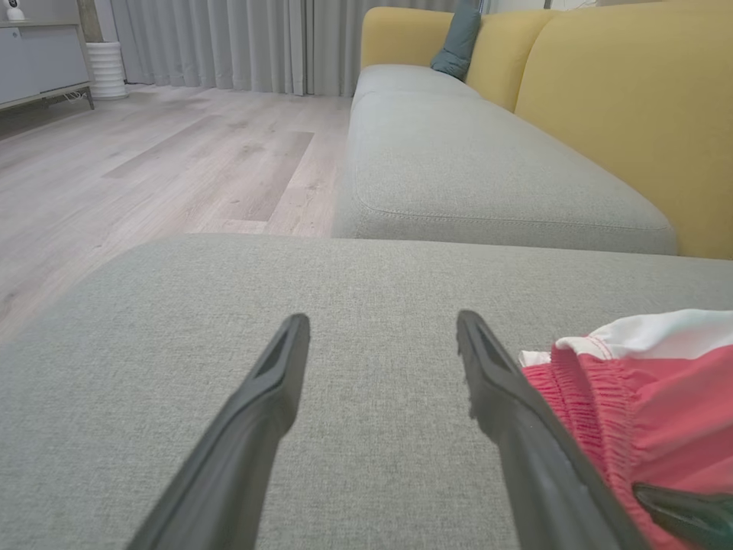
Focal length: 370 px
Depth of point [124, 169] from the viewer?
1.586 metres
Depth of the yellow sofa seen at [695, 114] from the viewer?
0.614 metres
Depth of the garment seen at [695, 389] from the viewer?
0.171 metres
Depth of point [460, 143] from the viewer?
0.761 metres
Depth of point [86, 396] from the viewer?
0.217 metres
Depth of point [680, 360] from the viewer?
0.185 metres
